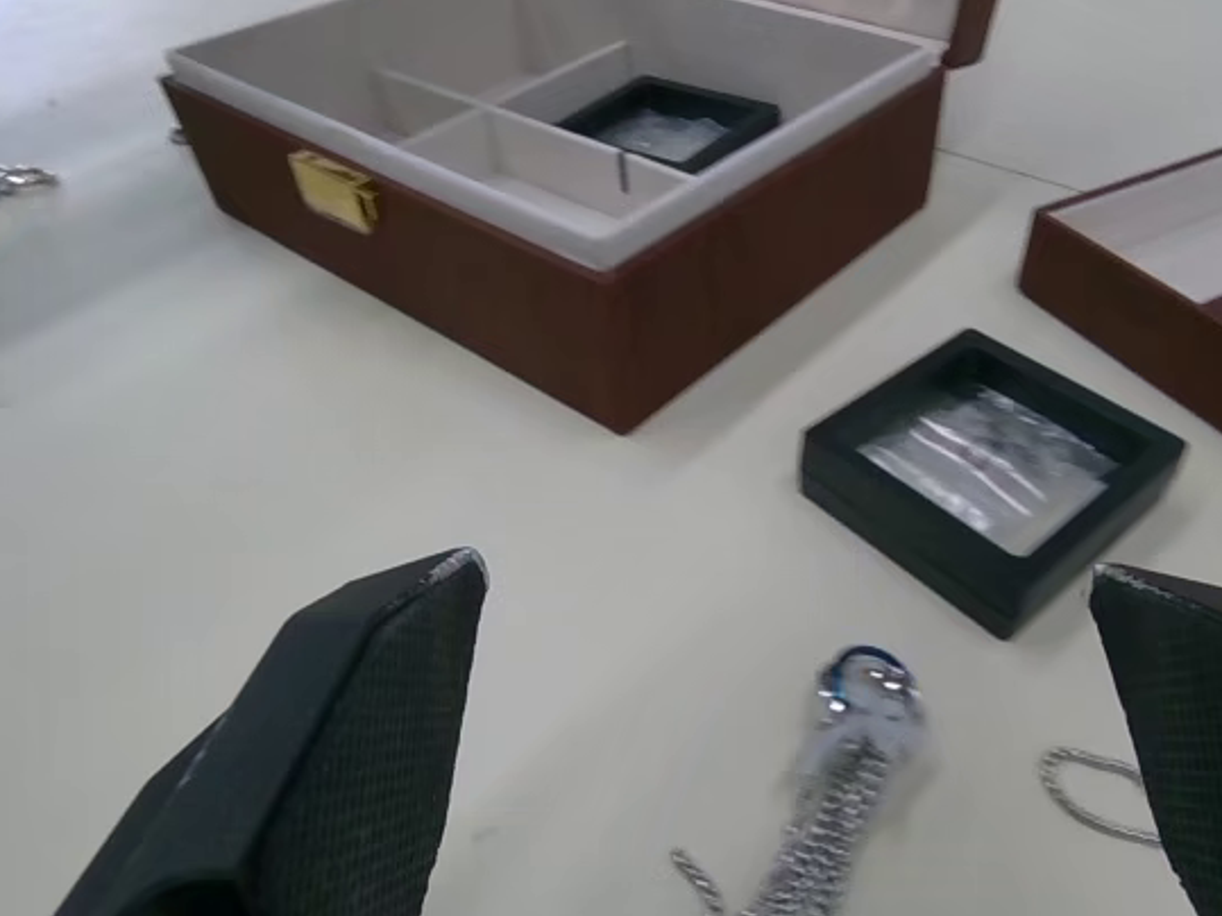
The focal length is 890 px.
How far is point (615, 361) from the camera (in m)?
0.233
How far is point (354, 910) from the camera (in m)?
0.068
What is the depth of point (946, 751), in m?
0.181
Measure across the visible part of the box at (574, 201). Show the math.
Real size ~ 26.8 cm
Edge pixels: (216, 201), (923, 201)
Apparent size = 923 - 216 = 707 px
